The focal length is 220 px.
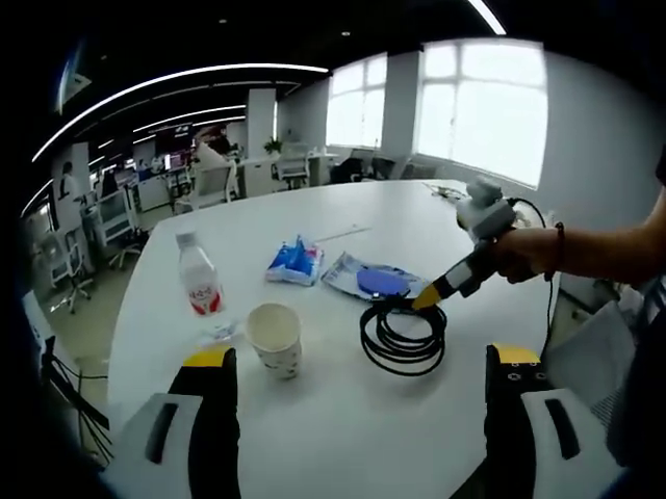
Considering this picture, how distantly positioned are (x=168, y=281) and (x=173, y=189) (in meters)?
4.319

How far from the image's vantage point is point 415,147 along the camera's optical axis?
2684 mm

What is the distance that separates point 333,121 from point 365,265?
446.2 cm

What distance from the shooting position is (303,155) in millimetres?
3099

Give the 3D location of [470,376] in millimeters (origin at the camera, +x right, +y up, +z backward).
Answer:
(164, -169, -245)

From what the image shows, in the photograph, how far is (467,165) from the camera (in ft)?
7.148

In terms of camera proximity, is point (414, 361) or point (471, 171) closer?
point (414, 361)

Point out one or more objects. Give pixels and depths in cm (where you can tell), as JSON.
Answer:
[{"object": "paper cup", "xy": [274, 338], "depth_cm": 21.9}, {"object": "blue disc", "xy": [378, 281], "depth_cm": 41.8}, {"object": "water bottle", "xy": [198, 285]}, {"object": "blue tissue pack", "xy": [291, 262], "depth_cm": 42.0}, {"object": "white table", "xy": [344, 416], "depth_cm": 20.5}, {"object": "coiled black cable", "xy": [403, 336]}]

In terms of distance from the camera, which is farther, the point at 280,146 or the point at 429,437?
the point at 280,146

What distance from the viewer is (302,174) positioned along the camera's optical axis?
3220 mm

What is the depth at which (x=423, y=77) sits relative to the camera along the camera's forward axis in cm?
216.2

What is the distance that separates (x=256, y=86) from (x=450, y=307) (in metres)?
6.185

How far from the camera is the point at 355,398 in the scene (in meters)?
0.227

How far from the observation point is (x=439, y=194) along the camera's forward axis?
119.3 centimetres

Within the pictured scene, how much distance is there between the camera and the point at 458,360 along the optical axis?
27.3 centimetres

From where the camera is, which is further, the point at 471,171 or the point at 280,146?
the point at 280,146

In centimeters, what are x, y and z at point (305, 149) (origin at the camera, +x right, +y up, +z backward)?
(-75.4, 166.3, -306.7)

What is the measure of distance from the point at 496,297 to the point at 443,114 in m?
2.733
